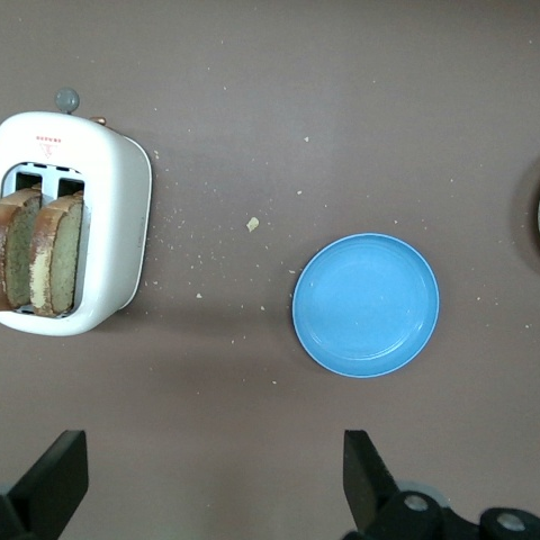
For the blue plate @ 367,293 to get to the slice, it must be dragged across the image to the left.
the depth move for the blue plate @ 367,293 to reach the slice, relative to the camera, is closer
